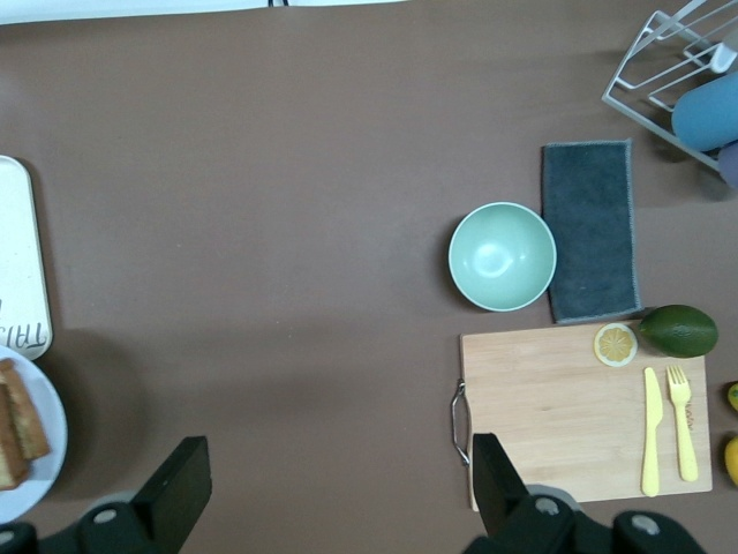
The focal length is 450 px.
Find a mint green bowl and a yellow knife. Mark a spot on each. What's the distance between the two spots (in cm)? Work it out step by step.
Mint green bowl: pixel (503, 247), depth ≈ 58.4 cm
Yellow knife: pixel (654, 404), depth ≈ 59.4 cm
Difference across the image ≈ 29.5 cm
Depth difference = 59.4 - 58.4 = 1.0 cm
Distance = √(difference across the image² + depth difference²) = √(29.5² + 1.0²) = 29.5 cm
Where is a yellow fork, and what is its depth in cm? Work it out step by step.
Pixel: (680, 391)
Edges: (677, 366), (691, 481)
Apparent span = √((691 - 677)² + (481 - 366)²) = 116 px
Actual span ≈ 15.5 cm
Distance from the camera = focal length · actual span / apparent span = 450 · 15.5 / 116 = 60.1 cm
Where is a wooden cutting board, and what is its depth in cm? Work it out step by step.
Pixel: (565, 412)
Edges: (470, 422), (706, 403)
Apparent span = √((706 - 470)² + (422 - 403)²) = 237 px
Actual span ≈ 32.3 cm
Distance from the camera = focal length · actual span / apparent span = 450 · 32.3 / 237 = 61.3 cm
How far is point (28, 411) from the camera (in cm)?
54.1
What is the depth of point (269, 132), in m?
0.58
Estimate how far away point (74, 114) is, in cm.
57.3
